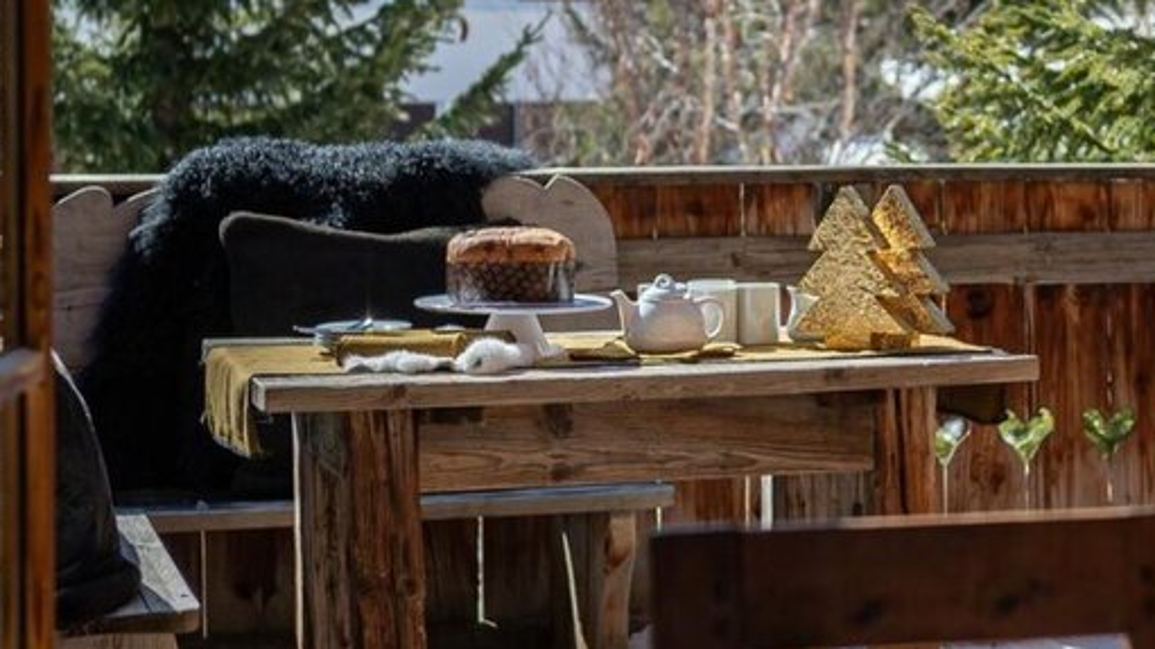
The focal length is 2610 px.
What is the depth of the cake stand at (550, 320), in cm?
415.6
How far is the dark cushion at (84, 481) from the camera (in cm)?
366.8
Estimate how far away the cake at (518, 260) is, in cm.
430.9
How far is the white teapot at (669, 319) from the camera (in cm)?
415.6
